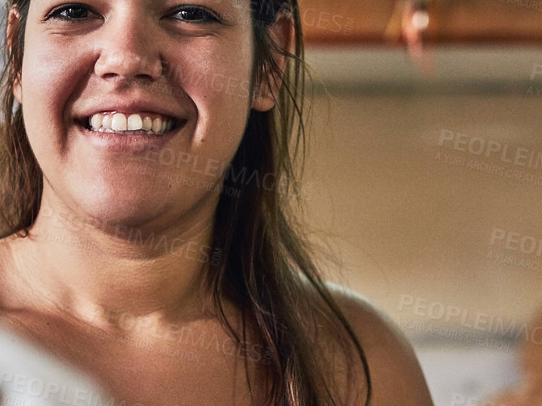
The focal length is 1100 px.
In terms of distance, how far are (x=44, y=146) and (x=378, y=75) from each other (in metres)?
0.67

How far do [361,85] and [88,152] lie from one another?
74 centimetres

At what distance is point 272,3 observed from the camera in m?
0.84

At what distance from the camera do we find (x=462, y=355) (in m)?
1.41

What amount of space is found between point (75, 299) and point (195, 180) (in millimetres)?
144

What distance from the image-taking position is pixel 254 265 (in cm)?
92

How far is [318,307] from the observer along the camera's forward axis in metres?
0.93

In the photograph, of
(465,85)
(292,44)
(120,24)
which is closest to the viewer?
(120,24)

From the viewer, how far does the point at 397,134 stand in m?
1.46

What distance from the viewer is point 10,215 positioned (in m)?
0.90

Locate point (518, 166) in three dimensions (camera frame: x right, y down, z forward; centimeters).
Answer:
(31, -5, 147)

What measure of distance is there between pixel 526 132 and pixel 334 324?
0.63 m

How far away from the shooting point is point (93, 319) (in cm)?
83

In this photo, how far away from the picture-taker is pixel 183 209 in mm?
809

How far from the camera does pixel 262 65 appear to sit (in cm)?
85

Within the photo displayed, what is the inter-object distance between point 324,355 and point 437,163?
2.04 ft

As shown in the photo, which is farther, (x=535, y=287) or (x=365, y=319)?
(x=535, y=287)

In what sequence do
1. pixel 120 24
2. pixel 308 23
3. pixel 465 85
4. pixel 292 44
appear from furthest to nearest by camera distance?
1. pixel 465 85
2. pixel 308 23
3. pixel 292 44
4. pixel 120 24

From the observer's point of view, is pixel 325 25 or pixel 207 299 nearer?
pixel 207 299

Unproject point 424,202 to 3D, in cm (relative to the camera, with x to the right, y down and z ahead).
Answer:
(20, 0, 147)

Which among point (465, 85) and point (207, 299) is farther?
point (465, 85)

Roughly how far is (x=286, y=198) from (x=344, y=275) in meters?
0.49

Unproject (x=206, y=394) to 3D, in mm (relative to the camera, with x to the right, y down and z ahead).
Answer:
(-48, 144, 823)
